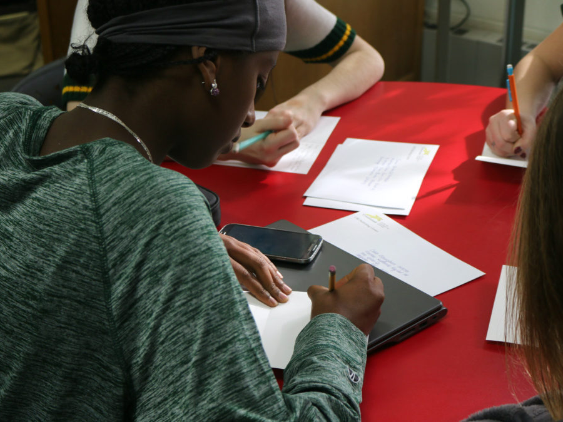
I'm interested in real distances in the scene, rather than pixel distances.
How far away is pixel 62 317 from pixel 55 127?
27cm

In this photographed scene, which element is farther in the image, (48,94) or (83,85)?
(48,94)

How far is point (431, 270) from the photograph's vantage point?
1.03 metres

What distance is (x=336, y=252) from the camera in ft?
3.52

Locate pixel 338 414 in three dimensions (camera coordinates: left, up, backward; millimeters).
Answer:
(-66, -234, -727)

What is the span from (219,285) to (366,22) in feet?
9.22

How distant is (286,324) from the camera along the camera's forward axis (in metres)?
0.91

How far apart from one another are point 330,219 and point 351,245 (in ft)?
0.36

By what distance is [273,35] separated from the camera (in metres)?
0.87

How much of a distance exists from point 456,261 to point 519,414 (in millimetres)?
390

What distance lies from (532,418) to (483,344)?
0.18m

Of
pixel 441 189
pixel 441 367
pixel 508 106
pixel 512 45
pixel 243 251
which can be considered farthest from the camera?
pixel 512 45

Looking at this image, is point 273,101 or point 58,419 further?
point 273,101

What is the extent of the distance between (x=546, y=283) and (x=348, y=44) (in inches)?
51.7

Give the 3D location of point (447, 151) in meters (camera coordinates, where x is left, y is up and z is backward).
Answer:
(-0.37, 0.13, -1.42)

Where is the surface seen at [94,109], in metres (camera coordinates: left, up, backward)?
(0.24, 0.13, -0.82)

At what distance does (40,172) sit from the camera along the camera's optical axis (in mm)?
694

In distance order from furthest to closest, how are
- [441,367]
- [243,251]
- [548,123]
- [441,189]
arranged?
[441,189] → [243,251] → [441,367] → [548,123]

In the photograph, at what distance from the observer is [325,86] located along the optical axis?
1.65 m

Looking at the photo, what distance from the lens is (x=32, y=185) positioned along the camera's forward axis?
700 mm

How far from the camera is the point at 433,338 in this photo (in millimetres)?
891

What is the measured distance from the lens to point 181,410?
2.05ft

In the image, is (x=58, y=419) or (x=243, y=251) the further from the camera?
(x=243, y=251)
